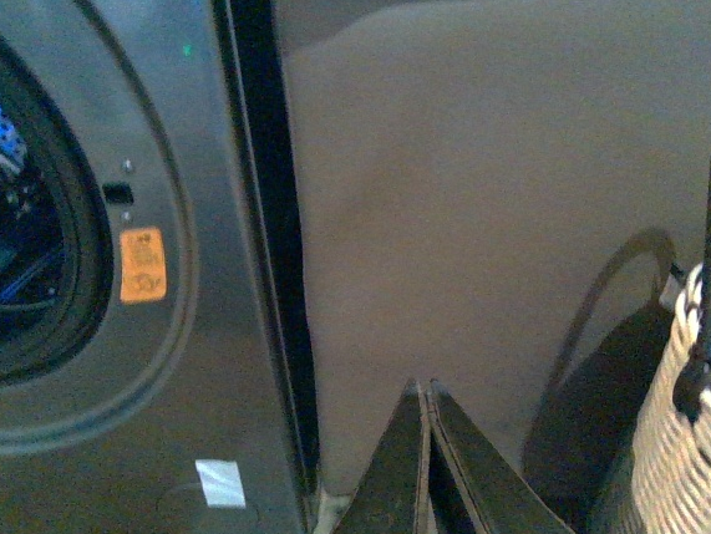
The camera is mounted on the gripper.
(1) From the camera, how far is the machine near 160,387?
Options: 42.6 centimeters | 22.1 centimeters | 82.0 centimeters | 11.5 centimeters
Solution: 42.6 centimeters
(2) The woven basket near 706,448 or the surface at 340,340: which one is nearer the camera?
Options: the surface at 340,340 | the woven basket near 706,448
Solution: the woven basket near 706,448
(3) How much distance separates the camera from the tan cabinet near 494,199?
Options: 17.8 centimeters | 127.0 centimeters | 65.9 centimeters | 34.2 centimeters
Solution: 34.2 centimeters
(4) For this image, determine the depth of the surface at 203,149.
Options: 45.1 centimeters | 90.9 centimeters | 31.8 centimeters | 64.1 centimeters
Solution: 31.8 centimeters
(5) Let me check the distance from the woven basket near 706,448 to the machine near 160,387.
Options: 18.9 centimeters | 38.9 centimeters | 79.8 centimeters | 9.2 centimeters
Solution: 38.9 centimeters
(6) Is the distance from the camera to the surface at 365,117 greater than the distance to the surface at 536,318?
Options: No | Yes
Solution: No
